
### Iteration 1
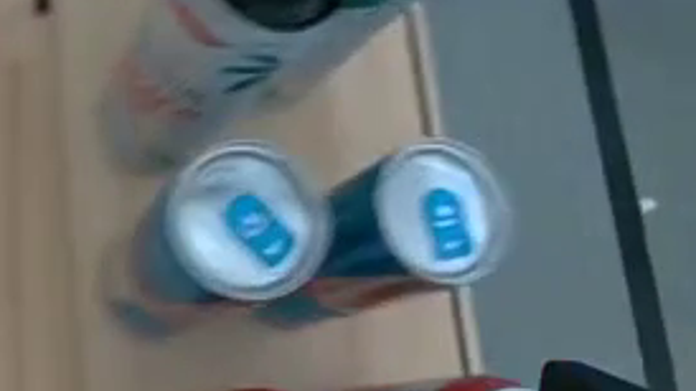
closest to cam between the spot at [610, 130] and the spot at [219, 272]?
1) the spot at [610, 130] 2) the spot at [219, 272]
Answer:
2
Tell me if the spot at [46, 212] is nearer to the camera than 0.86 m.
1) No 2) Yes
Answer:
2

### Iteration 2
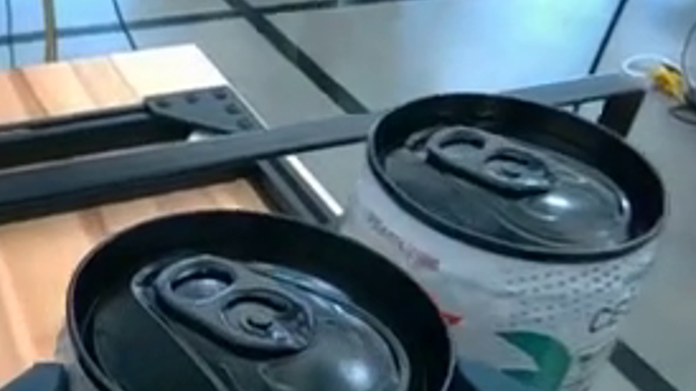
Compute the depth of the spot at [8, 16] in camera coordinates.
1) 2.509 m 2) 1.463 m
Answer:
1
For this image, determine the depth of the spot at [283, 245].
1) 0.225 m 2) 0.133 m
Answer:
2
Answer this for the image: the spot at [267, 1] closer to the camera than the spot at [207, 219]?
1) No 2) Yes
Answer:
1

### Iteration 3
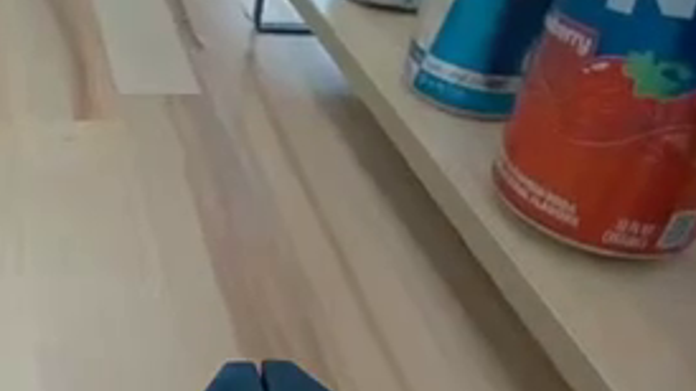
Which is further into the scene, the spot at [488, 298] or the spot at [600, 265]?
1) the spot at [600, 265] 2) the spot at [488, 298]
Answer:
2
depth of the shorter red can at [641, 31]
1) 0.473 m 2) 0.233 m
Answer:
2
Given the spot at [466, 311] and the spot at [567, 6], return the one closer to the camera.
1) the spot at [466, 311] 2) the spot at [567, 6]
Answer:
2
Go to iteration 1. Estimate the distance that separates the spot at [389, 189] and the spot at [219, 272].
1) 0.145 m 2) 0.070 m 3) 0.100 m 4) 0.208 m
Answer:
2
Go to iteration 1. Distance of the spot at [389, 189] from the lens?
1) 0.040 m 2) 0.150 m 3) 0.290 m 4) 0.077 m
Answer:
3
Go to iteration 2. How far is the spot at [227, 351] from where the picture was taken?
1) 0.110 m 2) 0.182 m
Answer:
1
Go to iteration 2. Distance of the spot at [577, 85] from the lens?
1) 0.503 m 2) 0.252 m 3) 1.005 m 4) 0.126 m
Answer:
2
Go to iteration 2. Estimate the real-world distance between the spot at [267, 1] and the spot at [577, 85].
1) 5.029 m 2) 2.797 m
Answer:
2
